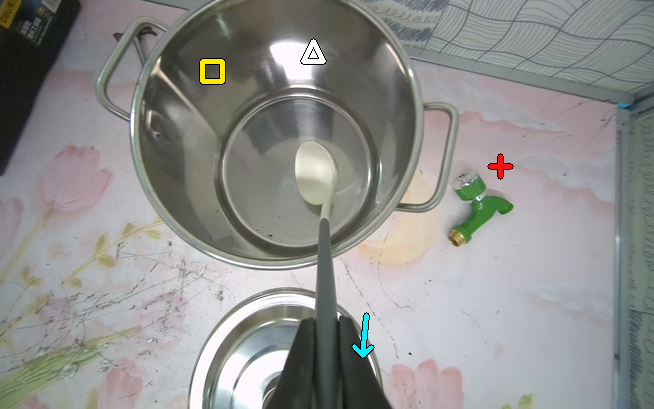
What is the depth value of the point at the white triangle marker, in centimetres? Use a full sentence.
From where the picture was taken, the point at the white triangle marker is about 30.2 centimetres away.
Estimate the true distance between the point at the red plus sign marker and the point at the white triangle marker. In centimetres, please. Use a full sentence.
As the crow flies, the point at the red plus sign marker to the point at the white triangle marker is 33.9 centimetres.
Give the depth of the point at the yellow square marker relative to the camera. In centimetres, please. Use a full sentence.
The camera is separated from the point at the yellow square marker by 27.8 centimetres.
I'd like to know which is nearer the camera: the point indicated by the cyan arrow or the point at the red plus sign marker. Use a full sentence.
The nearer to the camera, of the point indicated by the cyan arrow and the point at the red plus sign marker, is the point indicated by the cyan arrow.
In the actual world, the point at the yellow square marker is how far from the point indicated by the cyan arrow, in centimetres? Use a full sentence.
A string stretched from the point at the yellow square marker to the point indicated by the cyan arrow would measure 31.8 centimetres.
